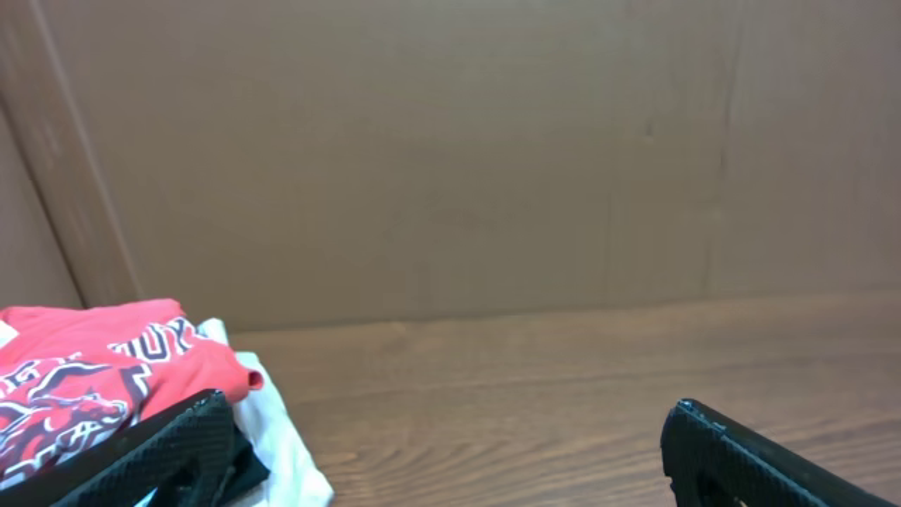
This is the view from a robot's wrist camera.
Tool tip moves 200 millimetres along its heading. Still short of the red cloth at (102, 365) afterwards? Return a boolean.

false

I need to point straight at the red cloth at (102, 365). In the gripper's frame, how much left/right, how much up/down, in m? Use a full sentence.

To line the gripper up with the red cloth at (102, 365) in its own frame, it should move 0.236 metres left and 0.130 metres down.

